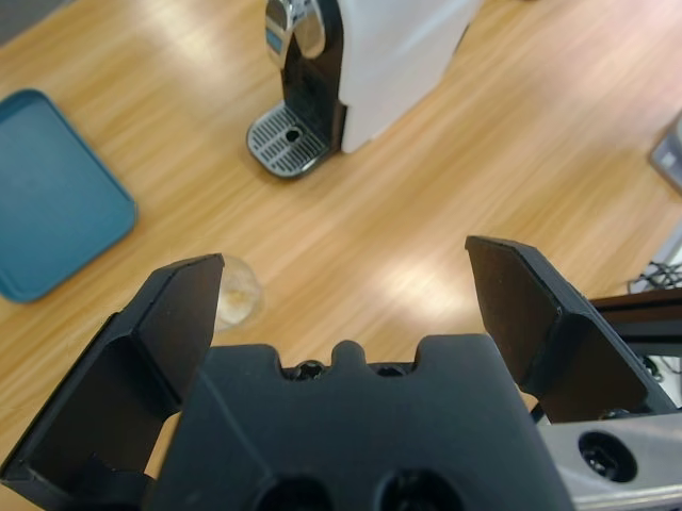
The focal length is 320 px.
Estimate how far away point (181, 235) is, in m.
0.369
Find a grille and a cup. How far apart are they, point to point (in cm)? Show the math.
Grille: pixel (285, 138), depth ~ 37.6 cm
Cup: pixel (237, 292), depth ~ 36.5 cm
Difference in the image plane ~ 19.0 cm
Depth difference = 37.6 - 36.5 = 1.1 cm
Total distance = sqrt(difference in the image plane**2 + depth difference**2) = sqrt(19.0**2 + 1.1**2) = 19.0 cm
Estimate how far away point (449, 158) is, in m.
0.424
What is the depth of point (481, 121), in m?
0.439
